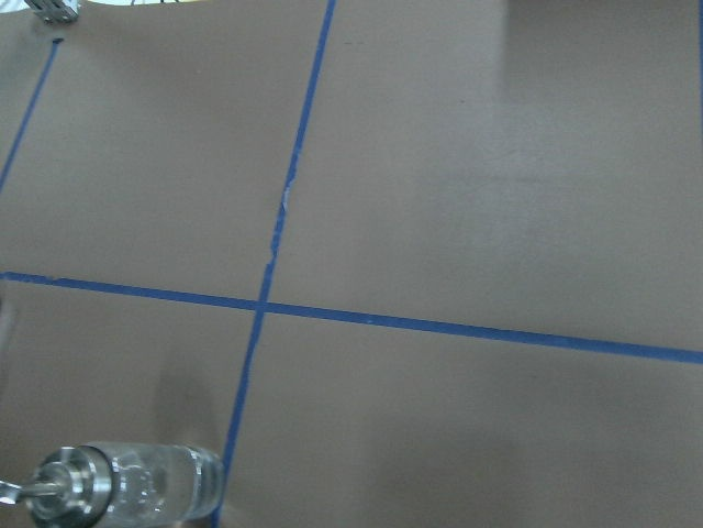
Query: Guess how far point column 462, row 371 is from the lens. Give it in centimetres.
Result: 44.5 cm or so.
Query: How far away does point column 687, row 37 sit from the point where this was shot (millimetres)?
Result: The camera is 501 mm from point column 687, row 37.
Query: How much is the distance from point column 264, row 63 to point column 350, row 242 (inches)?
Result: Somewhere around 10.4 in.
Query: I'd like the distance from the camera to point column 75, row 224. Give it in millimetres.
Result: That's 599 mm.
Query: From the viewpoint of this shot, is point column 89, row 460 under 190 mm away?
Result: no
